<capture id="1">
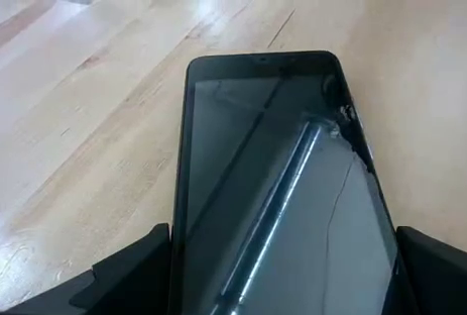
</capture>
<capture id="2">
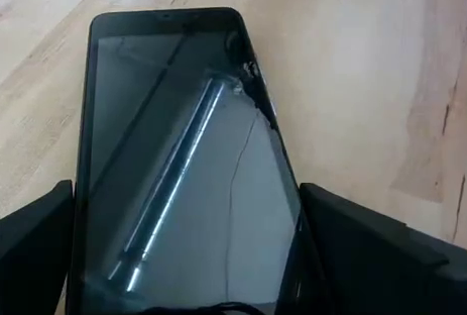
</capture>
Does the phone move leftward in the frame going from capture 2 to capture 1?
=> no
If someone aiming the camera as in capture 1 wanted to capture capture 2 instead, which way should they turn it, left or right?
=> right
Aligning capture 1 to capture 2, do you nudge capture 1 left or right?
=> left
